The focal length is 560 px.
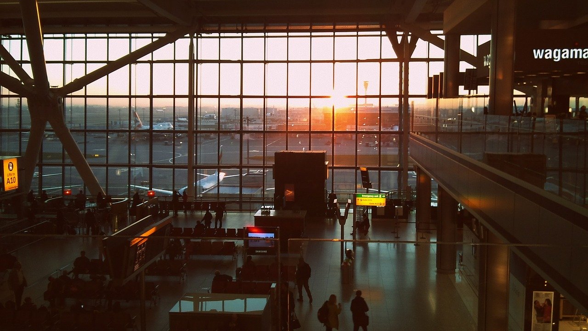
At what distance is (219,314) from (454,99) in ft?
33.1

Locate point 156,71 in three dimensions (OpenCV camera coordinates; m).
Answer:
(-7.61, -5.17, 30.84)

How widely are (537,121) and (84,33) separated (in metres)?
28.7

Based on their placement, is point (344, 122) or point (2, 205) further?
point (344, 122)

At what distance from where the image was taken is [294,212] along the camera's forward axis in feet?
70.6

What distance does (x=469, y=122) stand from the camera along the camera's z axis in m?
12.3

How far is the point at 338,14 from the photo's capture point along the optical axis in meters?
28.2

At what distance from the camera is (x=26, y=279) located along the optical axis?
357 inches

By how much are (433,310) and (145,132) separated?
2585cm

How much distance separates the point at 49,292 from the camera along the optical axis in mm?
9461

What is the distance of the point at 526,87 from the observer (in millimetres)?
19672

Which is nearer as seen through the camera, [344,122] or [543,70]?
[543,70]

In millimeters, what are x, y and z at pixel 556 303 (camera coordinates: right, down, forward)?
(4143, 2182, 8812)

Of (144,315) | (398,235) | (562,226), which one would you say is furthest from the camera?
(398,235)

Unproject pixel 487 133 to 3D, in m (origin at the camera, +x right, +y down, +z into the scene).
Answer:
(3.58, -0.59, 10.32)

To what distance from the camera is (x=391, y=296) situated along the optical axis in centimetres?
771

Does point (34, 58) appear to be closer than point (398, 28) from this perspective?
Yes

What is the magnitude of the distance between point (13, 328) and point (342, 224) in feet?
36.0

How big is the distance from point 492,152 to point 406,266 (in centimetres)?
263

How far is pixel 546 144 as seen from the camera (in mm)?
7105

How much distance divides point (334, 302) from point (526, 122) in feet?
12.4

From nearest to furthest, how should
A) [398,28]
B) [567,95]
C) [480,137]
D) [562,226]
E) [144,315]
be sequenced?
[562,226] → [144,315] → [480,137] → [567,95] → [398,28]

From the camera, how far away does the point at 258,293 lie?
8.33m
